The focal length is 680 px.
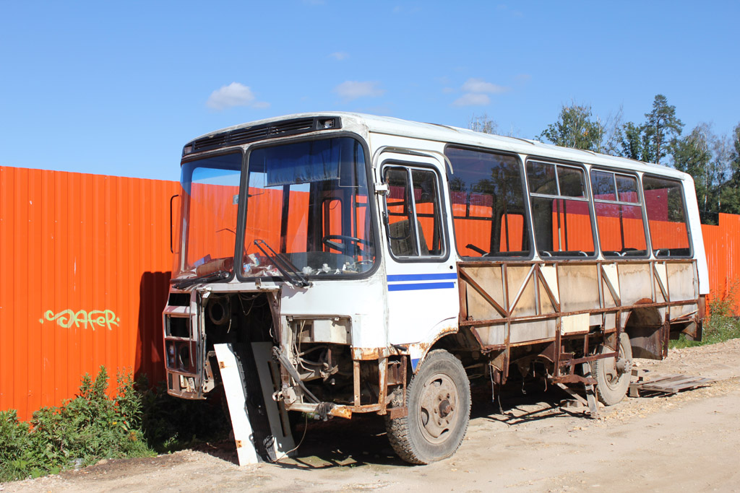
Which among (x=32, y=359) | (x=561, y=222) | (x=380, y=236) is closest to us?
(x=380, y=236)

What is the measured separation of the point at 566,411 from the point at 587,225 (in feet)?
8.11

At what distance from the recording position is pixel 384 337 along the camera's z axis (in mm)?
5730

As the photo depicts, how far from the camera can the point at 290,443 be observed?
22.0 feet

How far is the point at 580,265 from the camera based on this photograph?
820 cm

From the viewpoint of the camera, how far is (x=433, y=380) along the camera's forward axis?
6.45m

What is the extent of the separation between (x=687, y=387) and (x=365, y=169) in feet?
22.2

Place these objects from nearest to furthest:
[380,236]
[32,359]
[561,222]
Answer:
[380,236] → [32,359] → [561,222]

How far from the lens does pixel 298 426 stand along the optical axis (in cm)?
788

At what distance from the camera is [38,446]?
21.8ft

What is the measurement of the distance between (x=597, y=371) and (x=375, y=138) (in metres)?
5.03

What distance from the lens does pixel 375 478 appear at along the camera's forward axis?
595 cm

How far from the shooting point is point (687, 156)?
35.5 metres

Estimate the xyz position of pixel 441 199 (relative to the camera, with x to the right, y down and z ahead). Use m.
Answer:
(0.69, -0.45, 6.56)

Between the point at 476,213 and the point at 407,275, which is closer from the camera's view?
the point at 407,275

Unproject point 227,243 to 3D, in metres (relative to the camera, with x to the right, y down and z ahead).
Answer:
(-1.38, -0.03, 6.56)

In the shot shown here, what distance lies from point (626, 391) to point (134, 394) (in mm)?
6664

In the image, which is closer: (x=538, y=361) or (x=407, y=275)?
(x=407, y=275)

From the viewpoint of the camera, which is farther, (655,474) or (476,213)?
(476,213)

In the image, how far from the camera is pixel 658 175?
10.2 meters

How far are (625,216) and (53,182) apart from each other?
284 inches

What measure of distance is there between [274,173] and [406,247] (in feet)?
4.58

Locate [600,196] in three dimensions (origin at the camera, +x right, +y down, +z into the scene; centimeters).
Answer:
(301, -65, 888)
